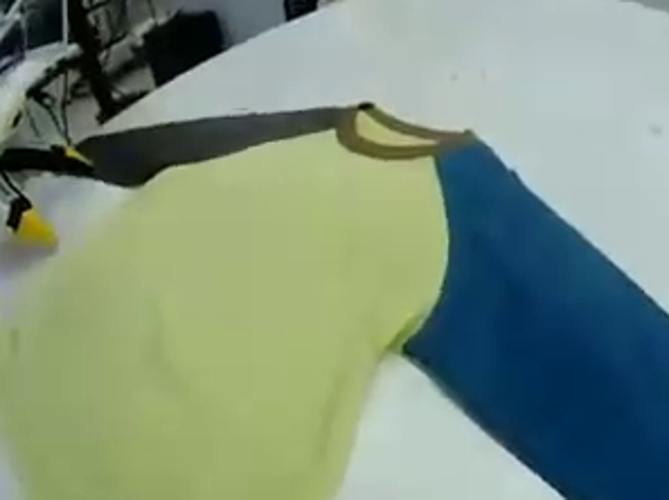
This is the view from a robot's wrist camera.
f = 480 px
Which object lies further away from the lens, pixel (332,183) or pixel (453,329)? pixel (332,183)
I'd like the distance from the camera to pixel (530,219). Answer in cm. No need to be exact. 31
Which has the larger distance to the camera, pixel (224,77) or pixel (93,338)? pixel (224,77)
